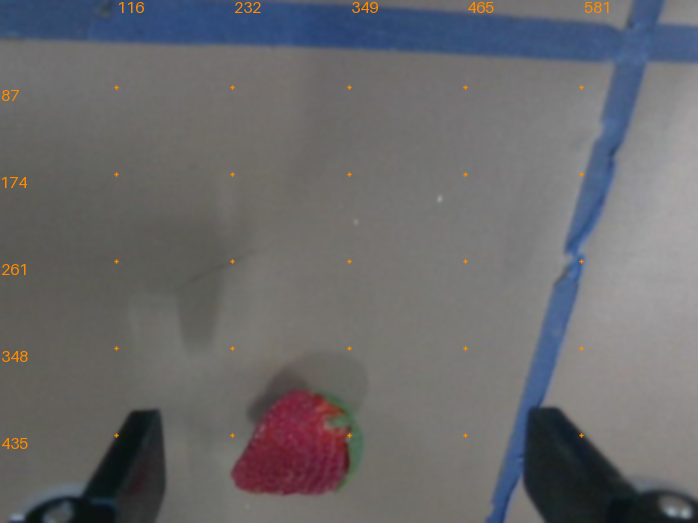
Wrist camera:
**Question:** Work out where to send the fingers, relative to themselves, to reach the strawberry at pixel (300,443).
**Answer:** Move 1.1 centimeters left, 1.0 centimeters down and 0.7 centimeters forward.

